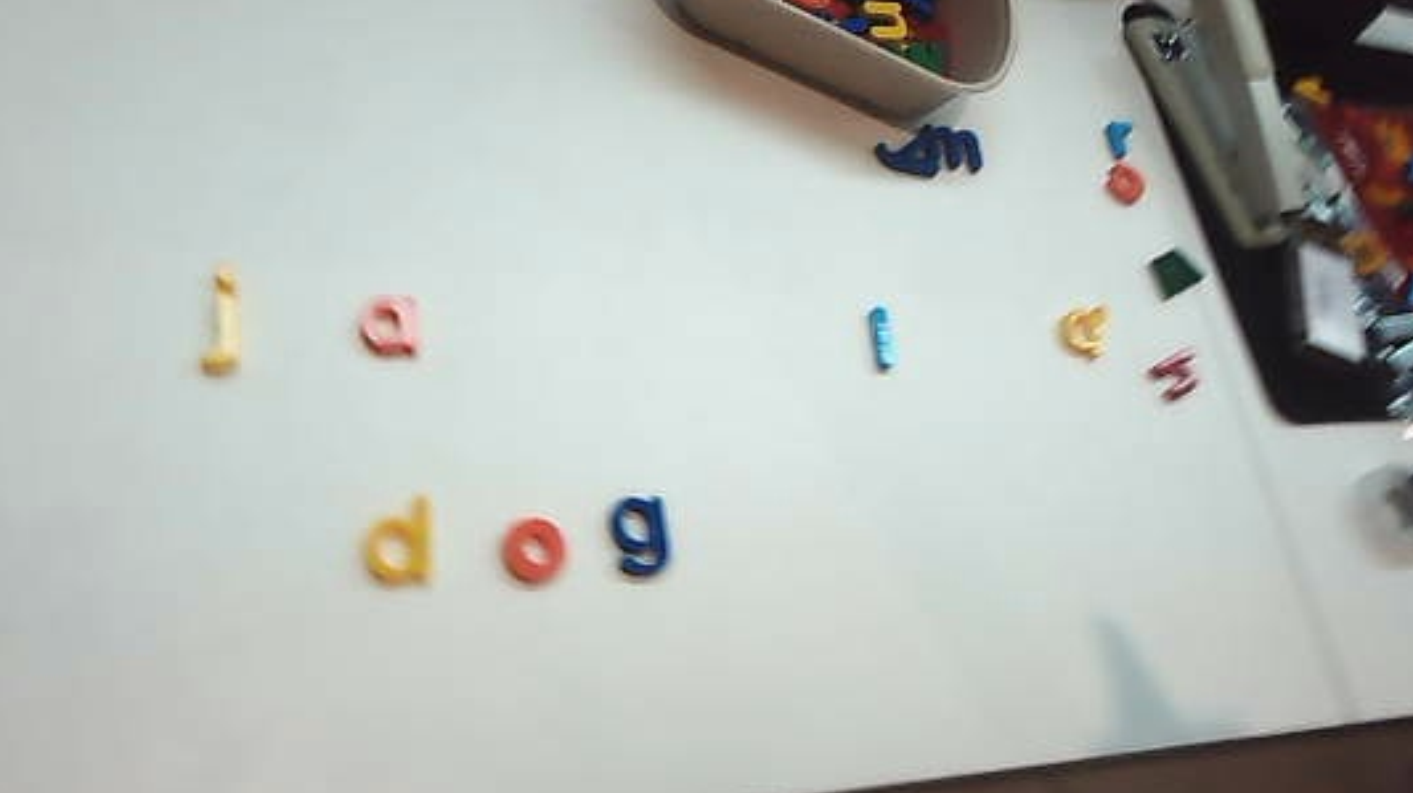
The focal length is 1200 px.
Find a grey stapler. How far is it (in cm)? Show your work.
Location: (1204, 64)
Endpoints: (1190, 19), (1278, 243)
Span in pixels = sqrt((1278 - 1190)^2 + (243 - 19)^2) = 241 px
Actual span: about 14.3 cm
Distance = focal length * actual span / span in pixels = 1200 * 14.3 / 241 = 71.2 cm
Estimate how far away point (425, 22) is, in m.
0.543
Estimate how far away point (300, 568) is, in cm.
42.9
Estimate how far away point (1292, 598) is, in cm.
61.0
